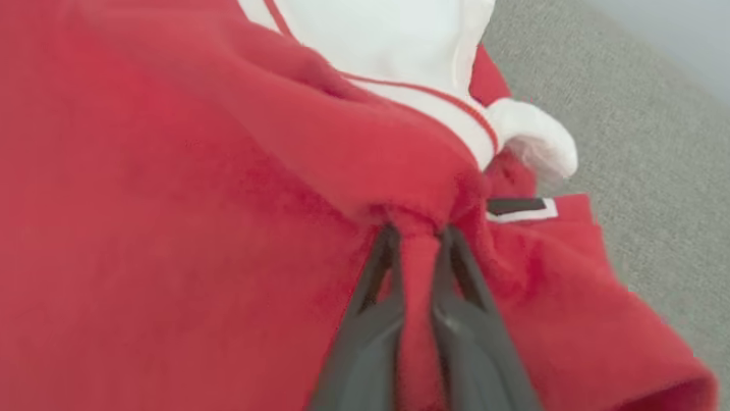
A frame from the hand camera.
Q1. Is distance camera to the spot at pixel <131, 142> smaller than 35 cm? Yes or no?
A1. yes

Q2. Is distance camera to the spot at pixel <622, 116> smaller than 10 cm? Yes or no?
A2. no

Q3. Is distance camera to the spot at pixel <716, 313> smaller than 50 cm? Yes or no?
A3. yes

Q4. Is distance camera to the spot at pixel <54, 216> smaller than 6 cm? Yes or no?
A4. no

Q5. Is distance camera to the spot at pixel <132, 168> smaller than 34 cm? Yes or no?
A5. yes

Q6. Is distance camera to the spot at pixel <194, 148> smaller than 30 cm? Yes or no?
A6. yes

